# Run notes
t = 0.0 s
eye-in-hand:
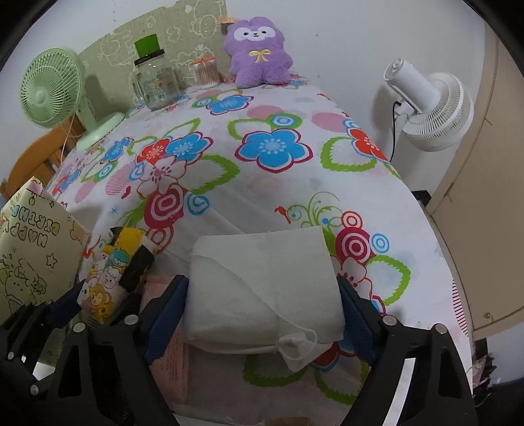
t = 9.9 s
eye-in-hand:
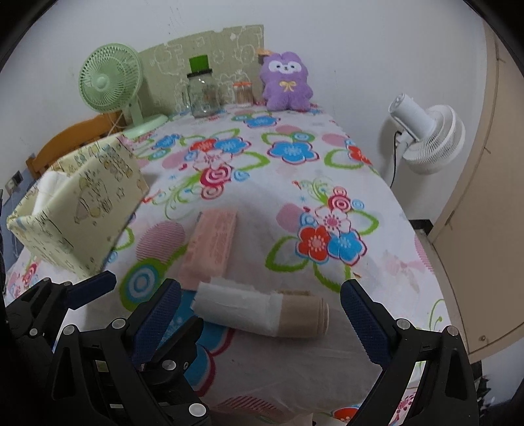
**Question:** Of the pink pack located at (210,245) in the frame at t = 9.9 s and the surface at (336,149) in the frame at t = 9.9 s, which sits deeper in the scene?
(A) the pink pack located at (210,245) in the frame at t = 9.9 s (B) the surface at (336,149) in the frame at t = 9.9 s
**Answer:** (B) the surface at (336,149) in the frame at t = 9.9 s

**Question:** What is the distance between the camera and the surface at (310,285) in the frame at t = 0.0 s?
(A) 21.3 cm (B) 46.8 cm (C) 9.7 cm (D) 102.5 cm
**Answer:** (C) 9.7 cm

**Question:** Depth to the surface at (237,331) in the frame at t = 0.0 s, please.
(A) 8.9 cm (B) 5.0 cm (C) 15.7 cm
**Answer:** (A) 8.9 cm

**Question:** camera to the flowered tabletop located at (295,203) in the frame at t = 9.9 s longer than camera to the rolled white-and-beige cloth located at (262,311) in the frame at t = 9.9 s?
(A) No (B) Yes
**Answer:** (B) Yes

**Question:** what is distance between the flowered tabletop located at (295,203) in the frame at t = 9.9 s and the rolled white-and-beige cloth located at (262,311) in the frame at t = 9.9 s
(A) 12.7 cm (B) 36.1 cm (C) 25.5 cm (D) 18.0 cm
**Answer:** (A) 12.7 cm

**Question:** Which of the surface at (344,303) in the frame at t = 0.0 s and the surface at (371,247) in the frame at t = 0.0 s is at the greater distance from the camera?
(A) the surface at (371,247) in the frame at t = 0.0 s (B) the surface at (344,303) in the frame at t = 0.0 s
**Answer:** (A) the surface at (371,247) in the frame at t = 0.0 s

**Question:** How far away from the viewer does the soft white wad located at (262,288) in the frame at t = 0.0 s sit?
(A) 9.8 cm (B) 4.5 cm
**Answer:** (A) 9.8 cm

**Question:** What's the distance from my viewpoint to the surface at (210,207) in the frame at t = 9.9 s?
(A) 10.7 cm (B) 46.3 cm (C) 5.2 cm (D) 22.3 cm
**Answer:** (D) 22.3 cm

